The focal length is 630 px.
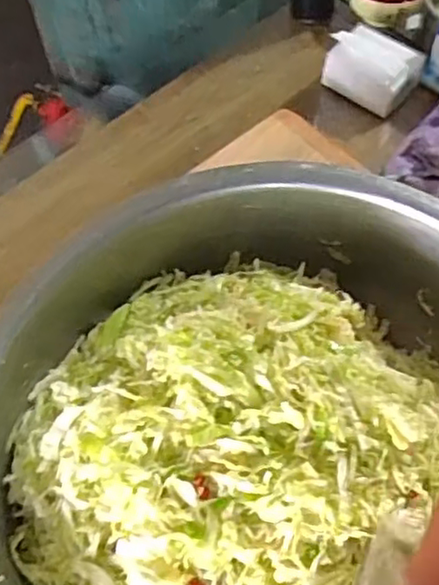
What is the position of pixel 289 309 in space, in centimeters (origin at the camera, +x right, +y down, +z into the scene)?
(5.7, 1.5, 51.8)

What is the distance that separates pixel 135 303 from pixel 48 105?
522 millimetres

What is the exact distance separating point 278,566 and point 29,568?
0.642 feet

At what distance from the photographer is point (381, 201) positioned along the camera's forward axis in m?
0.560

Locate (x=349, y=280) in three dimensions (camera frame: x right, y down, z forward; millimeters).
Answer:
(130, -12, 634)

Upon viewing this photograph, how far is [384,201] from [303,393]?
20.0 centimetres

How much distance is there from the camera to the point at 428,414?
520 mm

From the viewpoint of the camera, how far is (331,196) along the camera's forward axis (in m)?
0.570

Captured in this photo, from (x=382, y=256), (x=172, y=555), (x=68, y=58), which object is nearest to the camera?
(x=172, y=555)

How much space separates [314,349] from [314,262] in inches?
6.18

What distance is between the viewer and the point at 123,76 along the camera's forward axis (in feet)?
3.286

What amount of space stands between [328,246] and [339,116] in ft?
0.913

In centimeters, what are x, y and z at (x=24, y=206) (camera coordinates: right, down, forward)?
(-23.1, -10.2, 75.1)

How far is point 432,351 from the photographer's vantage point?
0.602 m

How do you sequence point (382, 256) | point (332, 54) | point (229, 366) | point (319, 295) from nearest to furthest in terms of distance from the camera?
point (229, 366)
point (319, 295)
point (382, 256)
point (332, 54)

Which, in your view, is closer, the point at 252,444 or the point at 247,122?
the point at 252,444

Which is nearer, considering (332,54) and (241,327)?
(241,327)

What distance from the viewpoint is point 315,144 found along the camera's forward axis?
2.490ft

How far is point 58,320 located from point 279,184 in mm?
238

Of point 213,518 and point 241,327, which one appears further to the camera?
point 241,327

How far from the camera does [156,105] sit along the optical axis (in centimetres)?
83.0

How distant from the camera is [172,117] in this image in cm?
81.9

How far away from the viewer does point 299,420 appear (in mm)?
447
